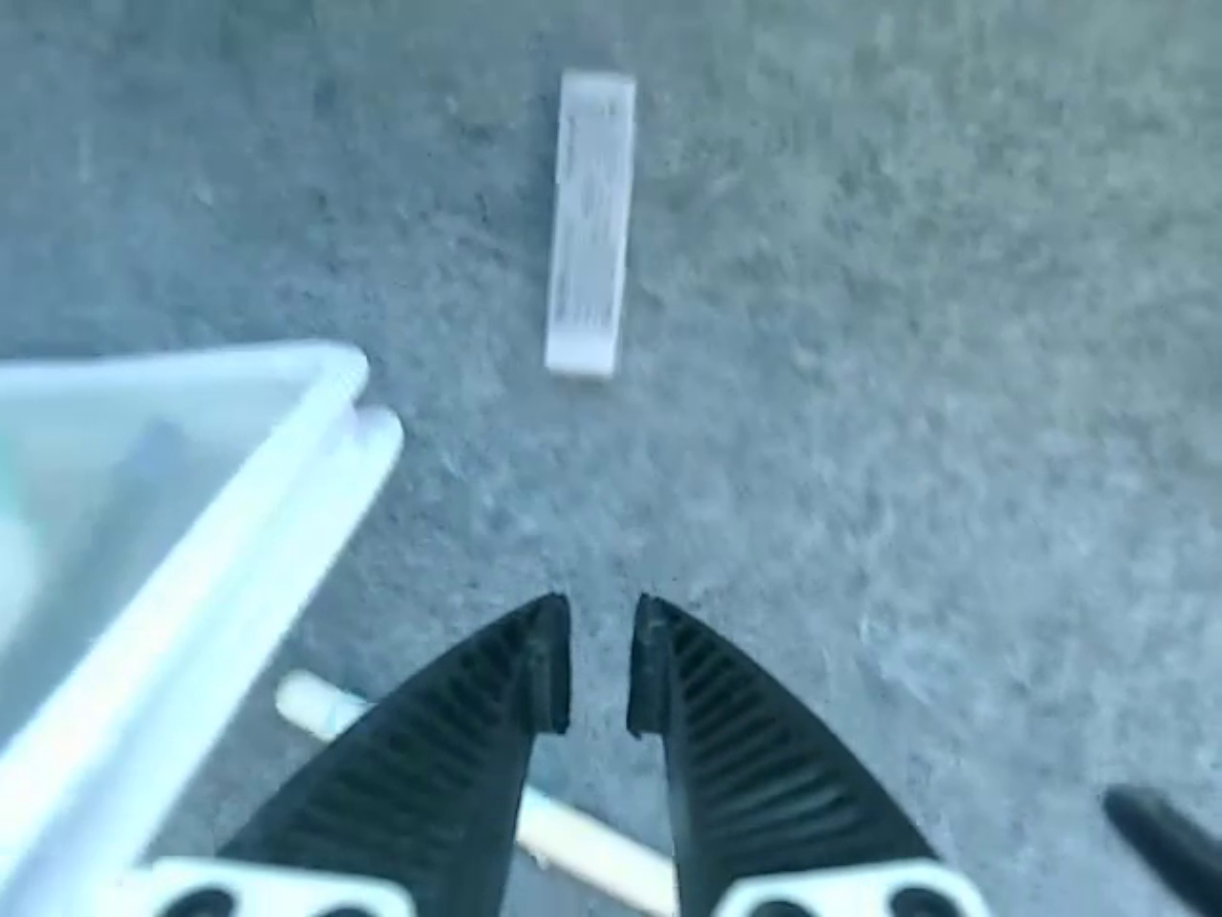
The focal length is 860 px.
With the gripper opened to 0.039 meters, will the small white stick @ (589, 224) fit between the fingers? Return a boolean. true
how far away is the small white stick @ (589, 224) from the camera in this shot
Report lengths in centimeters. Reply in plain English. The z-distance from the camera to the small white stick @ (589, 224) is 19.9 centimeters.
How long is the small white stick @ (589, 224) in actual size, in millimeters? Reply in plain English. Taking its longest dimension, the small white stick @ (589, 224) measures about 67 millimeters.
